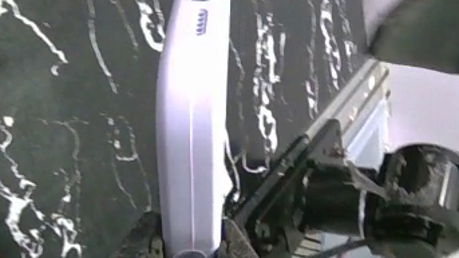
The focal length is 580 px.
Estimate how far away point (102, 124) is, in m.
0.30
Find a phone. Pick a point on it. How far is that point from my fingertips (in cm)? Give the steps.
Where the fingertips would meet: pixel (188, 228), depth ≈ 14.9 cm
Phone: pixel (194, 183), depth ≈ 10.6 cm
Forward = object depth − fingertip depth = 10.6 − 14.9 = -4.3 cm
Right of the fingertips ≈ 0.2 cm
Down from the fingertips ≈ -1.3 cm
Straight-line distance = √(forward² + right² + down²) = √((-4.3)² + 0.2² + (-1.3)²) = 4.5 cm
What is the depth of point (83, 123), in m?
0.29
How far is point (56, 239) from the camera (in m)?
0.28
